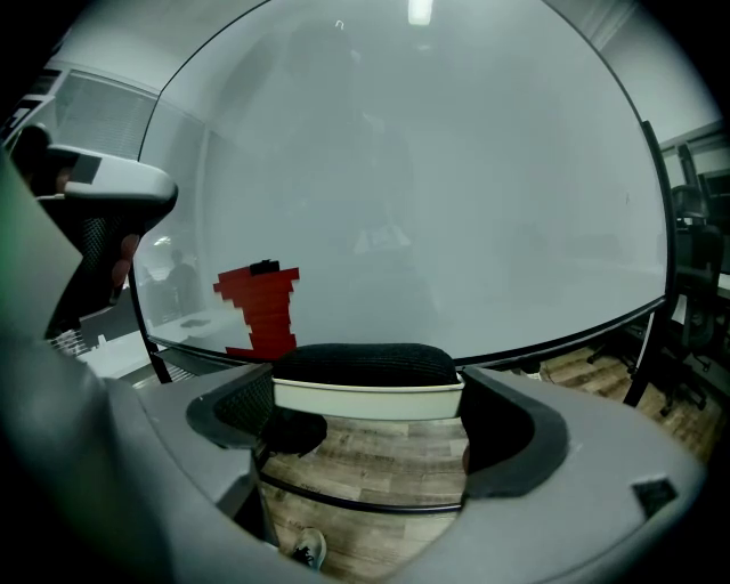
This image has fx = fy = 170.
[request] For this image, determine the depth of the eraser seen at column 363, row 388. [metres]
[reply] 0.082m
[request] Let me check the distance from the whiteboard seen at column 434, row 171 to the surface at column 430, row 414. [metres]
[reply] 0.146m
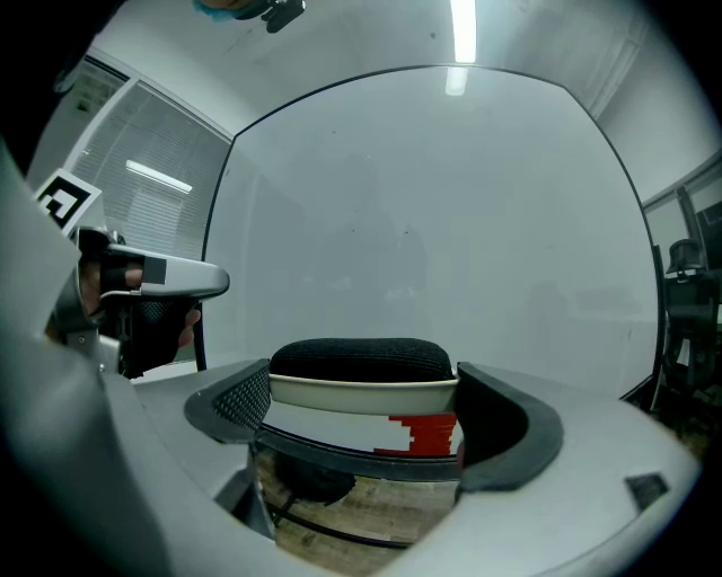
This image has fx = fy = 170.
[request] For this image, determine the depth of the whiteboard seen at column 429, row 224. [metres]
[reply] 0.196m
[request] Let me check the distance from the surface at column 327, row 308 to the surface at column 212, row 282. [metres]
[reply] 0.138m
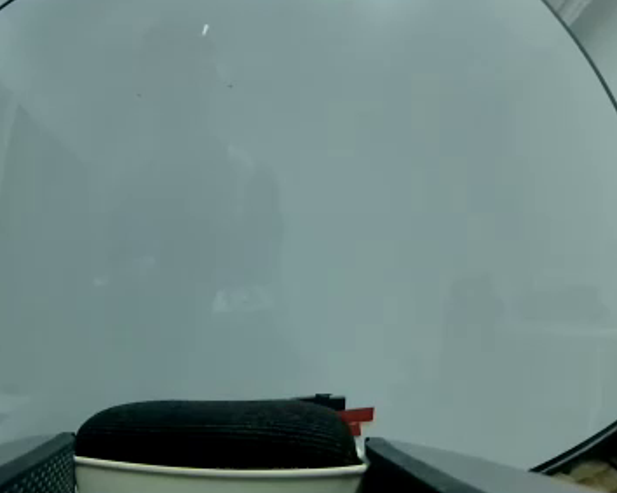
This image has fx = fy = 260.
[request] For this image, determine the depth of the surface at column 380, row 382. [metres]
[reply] 0.147m
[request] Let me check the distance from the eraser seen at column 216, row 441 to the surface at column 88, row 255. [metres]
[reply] 0.153m
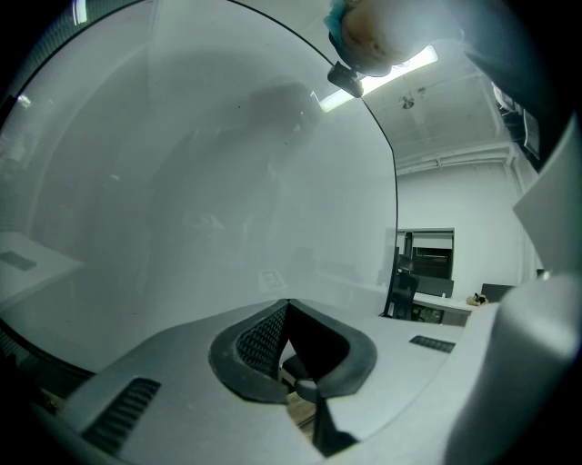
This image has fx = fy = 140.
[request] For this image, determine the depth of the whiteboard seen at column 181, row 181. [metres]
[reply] 0.093m
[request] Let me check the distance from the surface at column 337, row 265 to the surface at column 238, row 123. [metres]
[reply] 0.243m
